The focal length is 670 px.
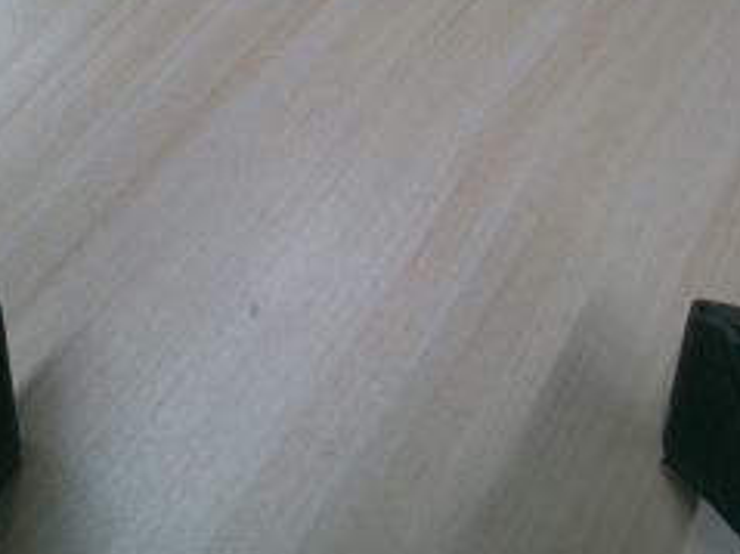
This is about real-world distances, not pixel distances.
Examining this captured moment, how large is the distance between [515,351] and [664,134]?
56 mm

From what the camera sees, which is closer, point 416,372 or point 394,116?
point 416,372

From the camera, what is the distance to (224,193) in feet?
0.378

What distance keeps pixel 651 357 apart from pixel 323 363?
0.052m

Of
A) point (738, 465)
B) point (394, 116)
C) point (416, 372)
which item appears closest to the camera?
point (738, 465)

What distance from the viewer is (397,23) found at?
0.458 ft

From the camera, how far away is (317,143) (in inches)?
4.83

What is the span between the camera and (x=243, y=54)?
13.0 cm

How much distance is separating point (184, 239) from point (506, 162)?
0.059 metres

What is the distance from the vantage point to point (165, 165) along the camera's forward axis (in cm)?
11.6

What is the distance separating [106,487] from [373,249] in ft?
0.184

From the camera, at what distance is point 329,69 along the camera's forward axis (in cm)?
13.1

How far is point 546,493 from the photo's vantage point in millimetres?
100

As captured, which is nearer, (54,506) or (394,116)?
(54,506)

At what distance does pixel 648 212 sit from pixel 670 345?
0.082 feet

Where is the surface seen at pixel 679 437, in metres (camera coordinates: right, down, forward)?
(0.041, 0.022, 0.097)

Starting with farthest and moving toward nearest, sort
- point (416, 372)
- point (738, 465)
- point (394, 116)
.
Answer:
1. point (394, 116)
2. point (416, 372)
3. point (738, 465)

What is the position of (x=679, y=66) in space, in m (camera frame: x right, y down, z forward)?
(0.060, -0.042, 0.143)

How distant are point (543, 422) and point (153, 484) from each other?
0.191 feet

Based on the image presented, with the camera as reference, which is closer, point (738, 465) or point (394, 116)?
point (738, 465)

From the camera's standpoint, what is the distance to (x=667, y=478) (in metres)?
0.104

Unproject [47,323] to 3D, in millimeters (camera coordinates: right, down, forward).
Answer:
(-51, 7, 100)

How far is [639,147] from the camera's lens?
132 millimetres
